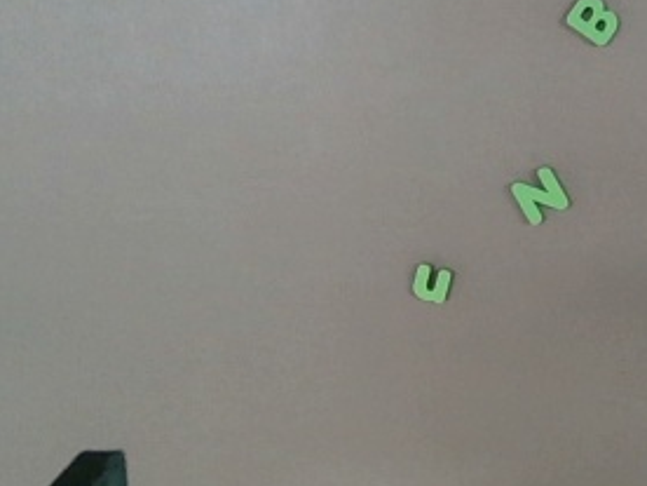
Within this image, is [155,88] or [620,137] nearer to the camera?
[620,137]

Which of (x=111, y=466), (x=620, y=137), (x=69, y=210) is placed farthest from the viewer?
(x=69, y=210)

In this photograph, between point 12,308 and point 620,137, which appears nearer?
point 620,137

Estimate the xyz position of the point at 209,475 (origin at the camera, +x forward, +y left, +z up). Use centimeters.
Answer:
(69.0, 7.9, -16.5)

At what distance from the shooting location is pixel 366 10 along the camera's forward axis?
0.60m

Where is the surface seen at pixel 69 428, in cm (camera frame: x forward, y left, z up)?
(70.2, 18.0, -13.2)

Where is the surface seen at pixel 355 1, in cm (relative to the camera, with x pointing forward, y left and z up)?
(60.0, -2.1, 16.2)

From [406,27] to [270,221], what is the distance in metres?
0.16

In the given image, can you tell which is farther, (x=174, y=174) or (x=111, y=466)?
(x=174, y=174)

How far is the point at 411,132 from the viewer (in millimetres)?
611

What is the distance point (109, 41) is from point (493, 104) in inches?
10.47

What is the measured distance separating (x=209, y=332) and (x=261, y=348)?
38 mm

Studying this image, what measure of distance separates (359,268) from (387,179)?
0.215 feet

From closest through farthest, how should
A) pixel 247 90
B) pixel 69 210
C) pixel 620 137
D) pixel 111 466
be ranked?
1. pixel 111 466
2. pixel 620 137
3. pixel 247 90
4. pixel 69 210

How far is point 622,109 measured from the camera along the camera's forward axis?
0.58 m

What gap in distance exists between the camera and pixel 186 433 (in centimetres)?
68.6

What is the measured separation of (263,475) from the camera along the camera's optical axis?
0.68 metres

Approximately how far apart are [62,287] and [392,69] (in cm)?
28.2

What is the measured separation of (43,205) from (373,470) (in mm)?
299

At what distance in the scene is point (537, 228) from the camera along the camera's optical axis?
60.9cm

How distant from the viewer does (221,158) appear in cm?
63.9

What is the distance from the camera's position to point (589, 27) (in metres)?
0.57

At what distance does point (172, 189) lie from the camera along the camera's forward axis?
2.133 ft
